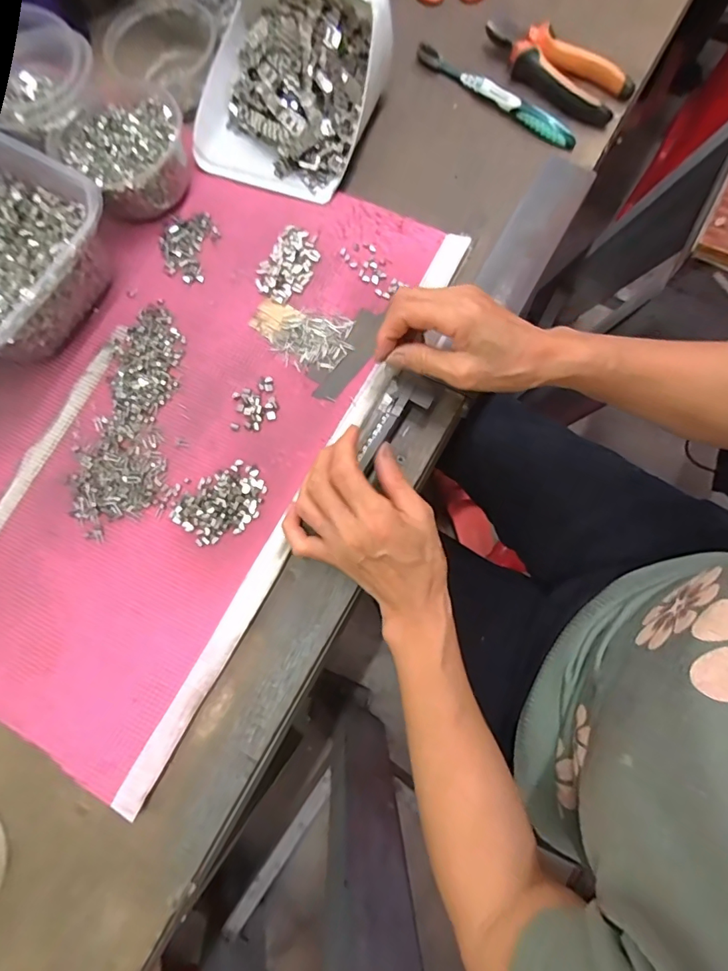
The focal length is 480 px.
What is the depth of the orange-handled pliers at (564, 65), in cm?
46.5
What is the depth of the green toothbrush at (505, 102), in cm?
46.6
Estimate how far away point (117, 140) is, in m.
0.415
